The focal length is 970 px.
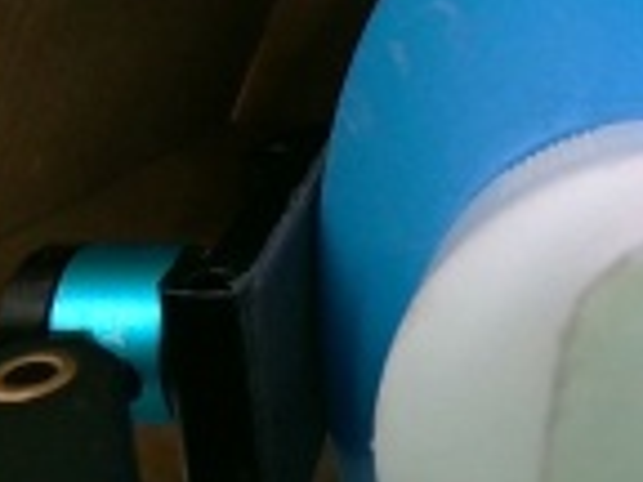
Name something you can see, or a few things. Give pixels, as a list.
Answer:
- blue bottle (627,153)

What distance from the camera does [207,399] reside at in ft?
0.268

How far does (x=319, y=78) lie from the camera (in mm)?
253

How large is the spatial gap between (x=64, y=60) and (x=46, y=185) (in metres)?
0.025

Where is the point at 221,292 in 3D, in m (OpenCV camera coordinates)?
(-0.007, 0.004, 0.079)

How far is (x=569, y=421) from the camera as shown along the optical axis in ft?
0.194

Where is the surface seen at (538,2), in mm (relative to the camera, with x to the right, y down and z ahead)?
(18, -20, 78)

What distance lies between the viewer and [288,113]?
0.846ft

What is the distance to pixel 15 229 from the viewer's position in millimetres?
157

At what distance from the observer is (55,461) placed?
0.220 feet

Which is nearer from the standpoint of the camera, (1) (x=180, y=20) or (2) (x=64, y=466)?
(2) (x=64, y=466)

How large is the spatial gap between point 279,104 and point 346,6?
31mm

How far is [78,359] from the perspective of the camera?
0.252 feet

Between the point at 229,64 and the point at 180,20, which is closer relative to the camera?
the point at 180,20

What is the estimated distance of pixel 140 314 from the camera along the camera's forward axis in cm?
8.3

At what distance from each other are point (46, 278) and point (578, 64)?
47mm

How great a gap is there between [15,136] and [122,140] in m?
0.045

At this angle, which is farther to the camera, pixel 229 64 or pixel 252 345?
pixel 229 64
